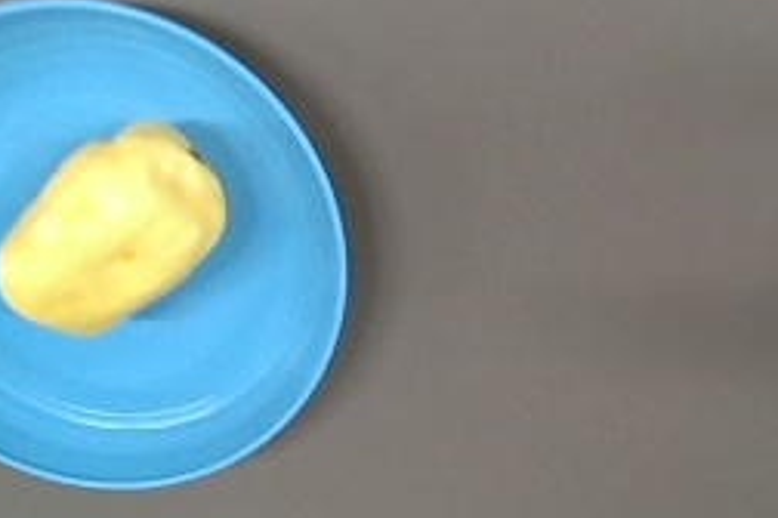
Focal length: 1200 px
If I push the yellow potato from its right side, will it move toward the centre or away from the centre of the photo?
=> away from the centre
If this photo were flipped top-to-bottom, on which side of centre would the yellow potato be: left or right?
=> left
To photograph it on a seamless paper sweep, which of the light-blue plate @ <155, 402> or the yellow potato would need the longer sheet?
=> the light-blue plate
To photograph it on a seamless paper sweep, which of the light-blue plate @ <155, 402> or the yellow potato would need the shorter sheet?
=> the yellow potato
